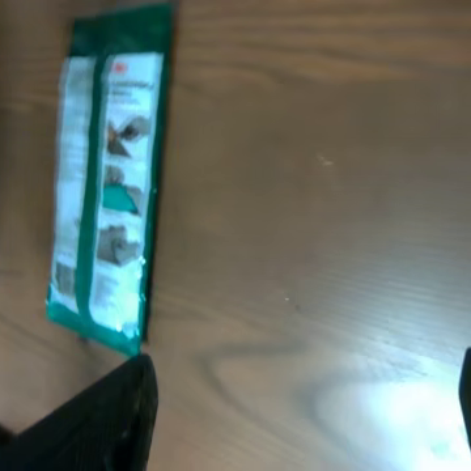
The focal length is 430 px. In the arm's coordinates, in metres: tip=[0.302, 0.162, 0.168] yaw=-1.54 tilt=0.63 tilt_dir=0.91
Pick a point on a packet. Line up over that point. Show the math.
Packet: at (114, 77)
Where the gripper would land: (450, 284)
Error right in the picture: about -0.280 m
Error up in the picture: about 0.159 m
Picture right, in the arm's axes = (cos(yaw), sin(yaw)) = (cos(-1.54), sin(-1.54)) = (0.031, -1.000)
Picture up, in the arm's axes = (-sin(yaw), cos(yaw)) = (1.000, 0.031)
Move = error right * picture right + error up * picture up = -0.280 * (0.031, -1.000) + 0.159 * (1.000, 0.031) = (0.150, 0.285) m
Goal = tip + move = (0.302, 0.162) + (0.150, 0.285) = (0.452, 0.447) m
Length of the move = sqrt(0.150^2 + 0.285^2) = 0.322 m
Lined up before the move (within 0.02 m)? 0.322 >= 0.02, so no
